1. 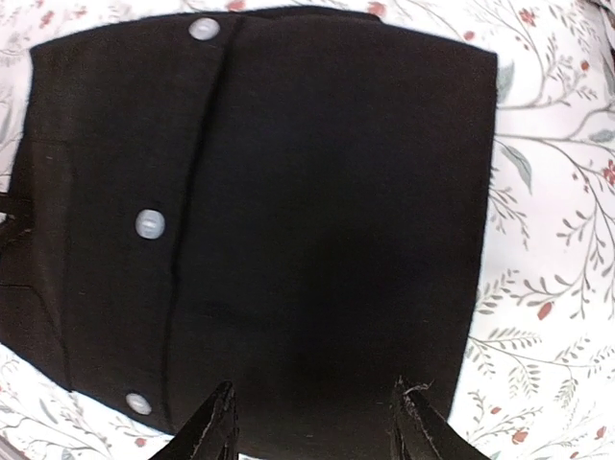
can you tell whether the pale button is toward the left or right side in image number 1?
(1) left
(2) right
1
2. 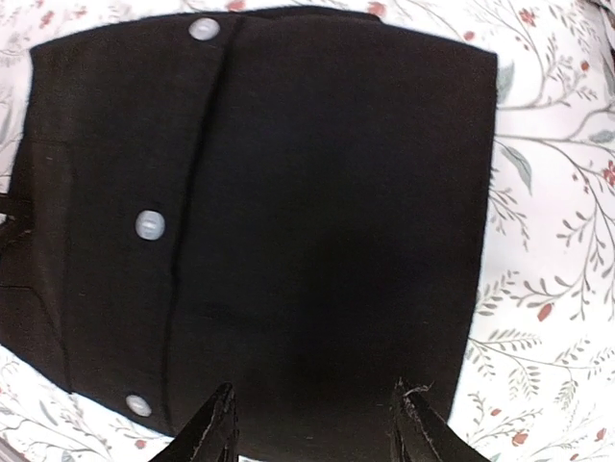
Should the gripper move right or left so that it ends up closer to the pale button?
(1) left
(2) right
1
